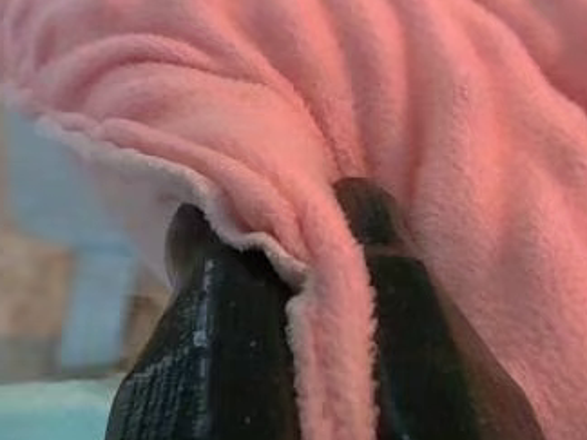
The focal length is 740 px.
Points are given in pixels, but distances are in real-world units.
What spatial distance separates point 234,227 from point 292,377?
0.02 metres

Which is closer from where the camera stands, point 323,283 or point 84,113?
point 323,283

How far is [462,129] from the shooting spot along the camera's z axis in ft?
0.35

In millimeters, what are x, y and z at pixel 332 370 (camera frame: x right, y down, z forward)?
(3, 12, 62)

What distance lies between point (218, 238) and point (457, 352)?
26 millimetres

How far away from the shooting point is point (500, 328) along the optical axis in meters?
0.09

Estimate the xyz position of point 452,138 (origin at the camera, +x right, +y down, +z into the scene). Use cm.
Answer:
(2.3, -1.2, 10.7)

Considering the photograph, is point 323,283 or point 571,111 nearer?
point 323,283

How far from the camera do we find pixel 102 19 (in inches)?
4.65

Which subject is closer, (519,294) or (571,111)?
(519,294)

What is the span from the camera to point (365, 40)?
116 mm

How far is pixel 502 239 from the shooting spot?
0.322 feet

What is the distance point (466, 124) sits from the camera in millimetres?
108

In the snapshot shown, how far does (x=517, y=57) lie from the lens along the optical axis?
0.402 feet

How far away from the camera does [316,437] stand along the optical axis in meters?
0.06

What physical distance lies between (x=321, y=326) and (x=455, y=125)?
5.3 cm

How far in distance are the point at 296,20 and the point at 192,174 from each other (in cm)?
4.5

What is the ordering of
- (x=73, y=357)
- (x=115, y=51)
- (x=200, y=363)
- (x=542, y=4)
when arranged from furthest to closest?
1. (x=73, y=357)
2. (x=542, y=4)
3. (x=115, y=51)
4. (x=200, y=363)

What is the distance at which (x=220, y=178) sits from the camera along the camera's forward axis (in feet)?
0.25

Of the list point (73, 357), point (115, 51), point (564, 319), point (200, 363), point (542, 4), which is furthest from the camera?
point (73, 357)

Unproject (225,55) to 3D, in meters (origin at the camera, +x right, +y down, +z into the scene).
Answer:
(-0.010, -0.025, 0.108)

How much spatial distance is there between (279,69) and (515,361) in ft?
0.17

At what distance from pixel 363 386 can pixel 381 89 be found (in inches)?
2.37
